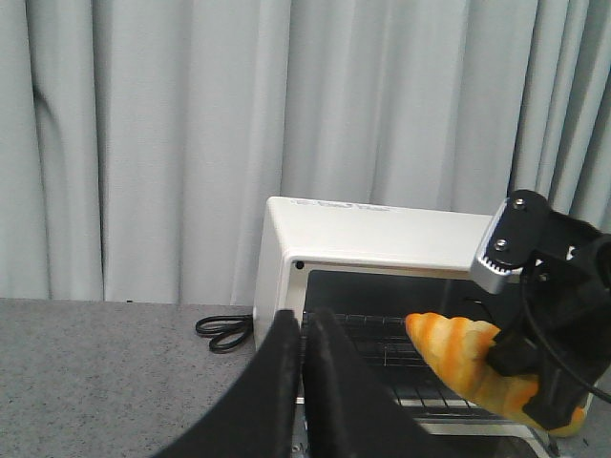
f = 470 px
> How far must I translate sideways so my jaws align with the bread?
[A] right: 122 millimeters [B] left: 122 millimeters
A
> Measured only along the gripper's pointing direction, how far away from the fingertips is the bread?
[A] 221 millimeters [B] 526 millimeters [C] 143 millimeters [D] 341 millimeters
A
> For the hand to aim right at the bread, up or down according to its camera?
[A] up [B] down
B
